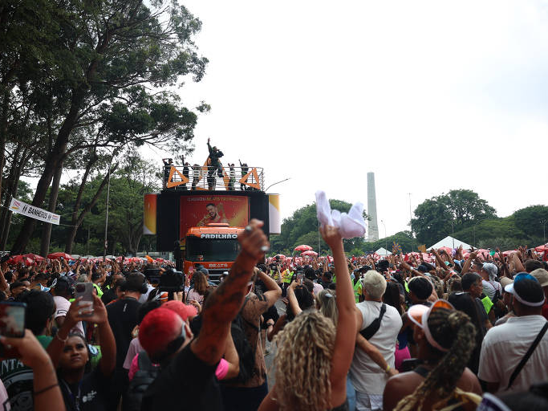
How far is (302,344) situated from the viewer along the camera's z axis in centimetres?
224

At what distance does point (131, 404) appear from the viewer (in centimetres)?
238

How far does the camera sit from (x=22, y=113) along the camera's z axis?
2276 cm

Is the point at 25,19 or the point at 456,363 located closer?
the point at 456,363

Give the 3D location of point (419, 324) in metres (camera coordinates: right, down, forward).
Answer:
(0.87, 0.71, 2.38)

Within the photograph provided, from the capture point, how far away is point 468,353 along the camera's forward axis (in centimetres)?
197

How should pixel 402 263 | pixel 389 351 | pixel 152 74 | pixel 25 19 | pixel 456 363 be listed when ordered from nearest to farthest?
pixel 456 363
pixel 389 351
pixel 402 263
pixel 25 19
pixel 152 74

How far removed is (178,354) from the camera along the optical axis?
206 centimetres

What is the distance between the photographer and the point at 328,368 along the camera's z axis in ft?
7.39

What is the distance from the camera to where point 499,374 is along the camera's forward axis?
3.03 meters

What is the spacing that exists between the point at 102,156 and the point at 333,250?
2933 cm

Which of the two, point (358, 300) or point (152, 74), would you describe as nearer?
point (358, 300)

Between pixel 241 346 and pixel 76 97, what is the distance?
22.2 metres

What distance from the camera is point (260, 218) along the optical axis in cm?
2124

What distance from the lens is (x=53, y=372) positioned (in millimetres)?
2060

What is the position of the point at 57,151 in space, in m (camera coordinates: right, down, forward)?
(-12.05, -3.01, 22.54)

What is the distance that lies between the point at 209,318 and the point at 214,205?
1949 centimetres

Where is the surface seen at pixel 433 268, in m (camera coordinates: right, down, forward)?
(3.85, 1.52, 9.54)

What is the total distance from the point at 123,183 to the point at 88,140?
24.1 m

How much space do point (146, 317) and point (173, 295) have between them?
3.15 m

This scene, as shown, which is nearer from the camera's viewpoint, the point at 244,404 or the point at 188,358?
the point at 188,358

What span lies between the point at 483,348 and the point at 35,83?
21495 millimetres

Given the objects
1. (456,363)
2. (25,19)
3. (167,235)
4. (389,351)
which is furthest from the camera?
(167,235)
